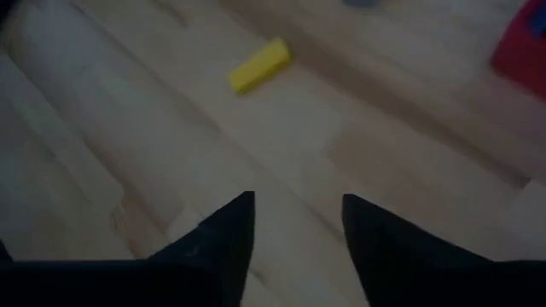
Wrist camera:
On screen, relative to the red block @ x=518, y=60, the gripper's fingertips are lower.
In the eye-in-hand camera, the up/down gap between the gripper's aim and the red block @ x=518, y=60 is 49 mm up.
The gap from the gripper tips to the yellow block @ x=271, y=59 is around 227 mm.
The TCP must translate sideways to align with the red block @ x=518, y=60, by 181 mm right.
